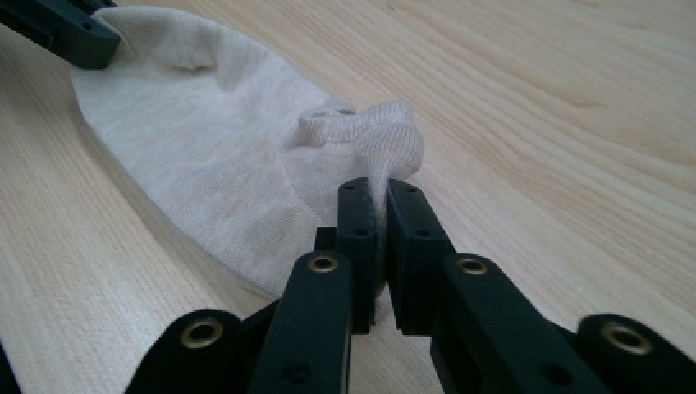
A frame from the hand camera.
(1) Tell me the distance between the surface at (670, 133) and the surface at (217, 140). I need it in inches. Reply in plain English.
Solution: The surface at (217, 140) lies at a distance from the surface at (670, 133) of about 8.7 inches.
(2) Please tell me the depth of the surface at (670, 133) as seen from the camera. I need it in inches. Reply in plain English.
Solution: The camera's distance to the surface at (670, 133) comes out to 7.1 inches.
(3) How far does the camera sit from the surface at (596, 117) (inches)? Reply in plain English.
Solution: By my estimate, the surface at (596, 117) is 7.3 inches from the camera.
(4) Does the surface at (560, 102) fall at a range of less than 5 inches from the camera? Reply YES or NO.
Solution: NO.
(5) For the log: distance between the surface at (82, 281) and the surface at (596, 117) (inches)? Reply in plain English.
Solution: Between the surface at (82, 281) and the surface at (596, 117), the distance is 9.6 inches.
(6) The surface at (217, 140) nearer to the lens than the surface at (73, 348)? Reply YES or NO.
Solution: NO.
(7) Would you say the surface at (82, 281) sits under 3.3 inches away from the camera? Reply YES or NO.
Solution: NO.
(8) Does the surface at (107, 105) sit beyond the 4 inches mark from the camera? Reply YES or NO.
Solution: YES.
